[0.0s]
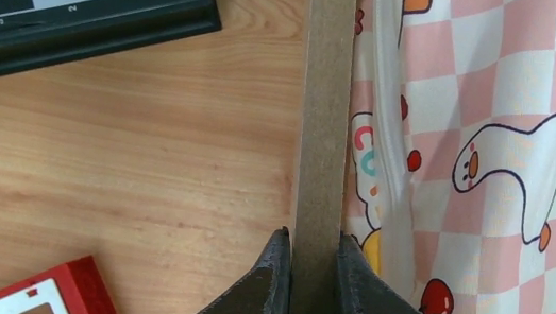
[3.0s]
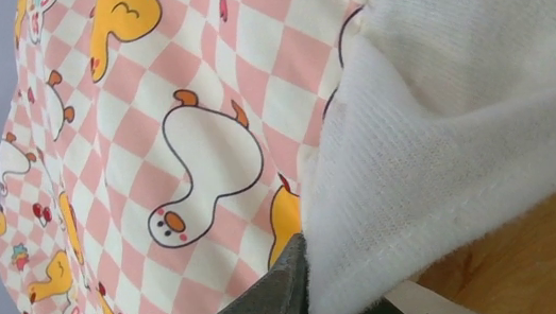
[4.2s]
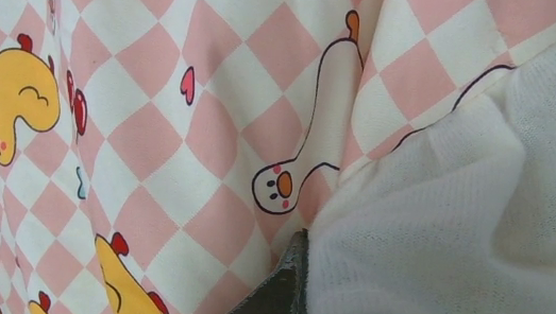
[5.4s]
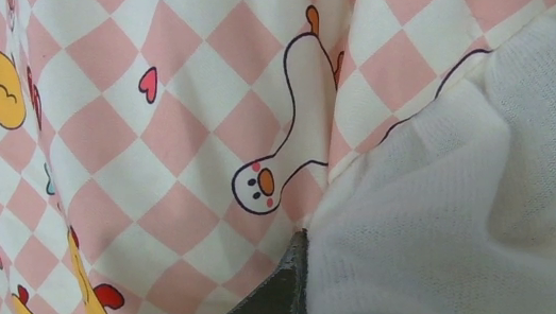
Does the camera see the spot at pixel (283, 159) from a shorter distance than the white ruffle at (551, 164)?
No.

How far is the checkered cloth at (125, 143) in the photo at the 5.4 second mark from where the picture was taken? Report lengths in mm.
About 158 mm.

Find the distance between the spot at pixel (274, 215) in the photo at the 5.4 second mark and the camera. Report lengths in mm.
About 160 mm.

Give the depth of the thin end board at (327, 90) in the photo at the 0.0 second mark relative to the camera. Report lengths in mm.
About 117 mm.

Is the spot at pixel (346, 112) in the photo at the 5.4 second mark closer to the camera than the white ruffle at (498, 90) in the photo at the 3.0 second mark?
No.

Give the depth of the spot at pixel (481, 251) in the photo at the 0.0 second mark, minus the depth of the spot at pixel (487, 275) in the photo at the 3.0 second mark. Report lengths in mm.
-107 mm.

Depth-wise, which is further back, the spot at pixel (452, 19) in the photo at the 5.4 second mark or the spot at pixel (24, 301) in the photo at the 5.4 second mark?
The spot at pixel (24, 301) in the photo at the 5.4 second mark.

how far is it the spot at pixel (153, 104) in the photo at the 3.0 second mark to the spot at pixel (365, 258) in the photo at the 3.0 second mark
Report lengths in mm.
About 114 mm.

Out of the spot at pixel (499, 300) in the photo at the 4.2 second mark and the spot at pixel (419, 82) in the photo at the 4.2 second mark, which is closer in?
The spot at pixel (499, 300) in the photo at the 4.2 second mark.

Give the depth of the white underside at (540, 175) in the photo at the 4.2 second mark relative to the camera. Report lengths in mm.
About 118 mm.

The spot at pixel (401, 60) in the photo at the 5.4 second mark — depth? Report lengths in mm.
About 139 mm.

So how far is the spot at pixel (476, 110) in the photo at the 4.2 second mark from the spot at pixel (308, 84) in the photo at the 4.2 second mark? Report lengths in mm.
About 52 mm.

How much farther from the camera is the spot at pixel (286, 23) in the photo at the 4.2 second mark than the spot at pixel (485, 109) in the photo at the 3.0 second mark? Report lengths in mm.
23 mm.

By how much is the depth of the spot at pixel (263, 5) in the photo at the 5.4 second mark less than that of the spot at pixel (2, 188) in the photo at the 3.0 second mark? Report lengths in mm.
272 mm.

